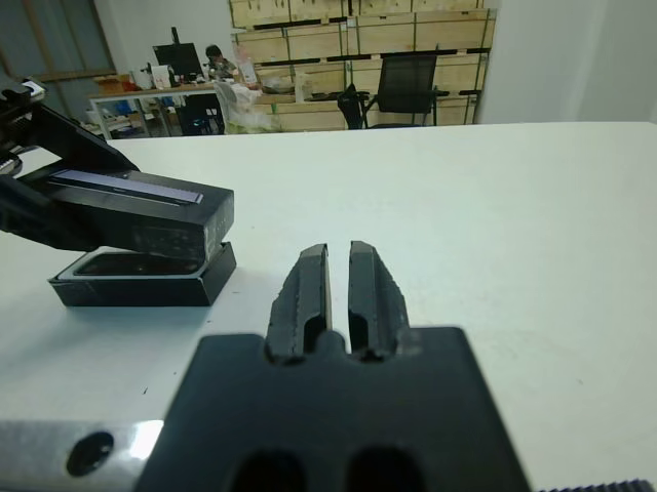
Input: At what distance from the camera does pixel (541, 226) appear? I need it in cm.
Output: It's 26.9 cm away.
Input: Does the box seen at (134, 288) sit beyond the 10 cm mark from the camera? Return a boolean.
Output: True
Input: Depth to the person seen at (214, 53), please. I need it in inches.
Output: I'd say 128.8 in.
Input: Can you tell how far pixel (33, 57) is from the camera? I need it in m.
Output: Pixel (33, 57) sits about 3.149 m away.
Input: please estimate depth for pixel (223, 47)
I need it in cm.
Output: Estimated at 336.5 cm.
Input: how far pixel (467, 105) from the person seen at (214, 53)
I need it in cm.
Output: The distance is about 274.2 cm.
